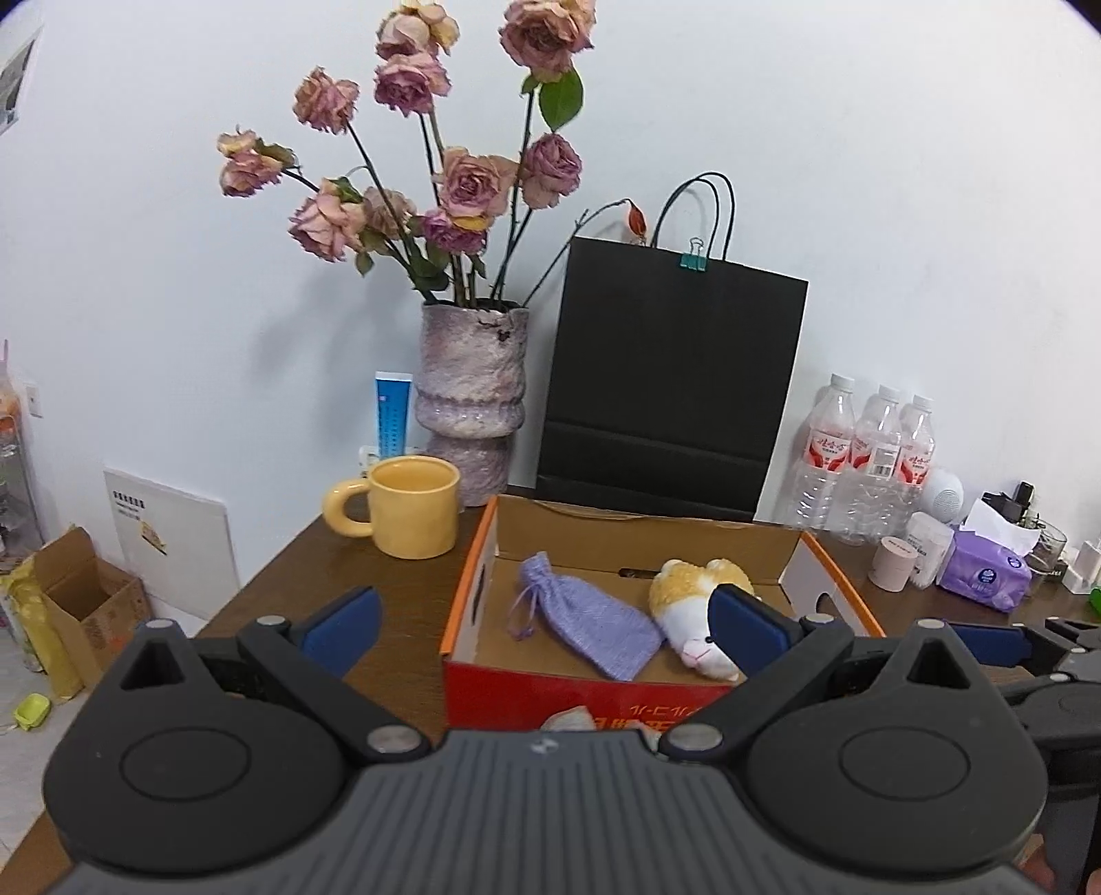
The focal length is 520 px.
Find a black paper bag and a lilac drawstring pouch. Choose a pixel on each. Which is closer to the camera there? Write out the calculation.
Black paper bag: pixel (671, 379), depth ≈ 52.0 cm
Lilac drawstring pouch: pixel (585, 620), depth ≈ 41.9 cm
Depths: 41.9 < 52.0
Answer: lilac drawstring pouch
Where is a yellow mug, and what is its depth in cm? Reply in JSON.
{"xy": [410, 507], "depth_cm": 48.2}
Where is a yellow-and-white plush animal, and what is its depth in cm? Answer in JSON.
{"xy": [689, 606], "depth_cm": 39.4}
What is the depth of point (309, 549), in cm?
49.0
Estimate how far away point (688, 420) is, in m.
0.53
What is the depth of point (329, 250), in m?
0.40
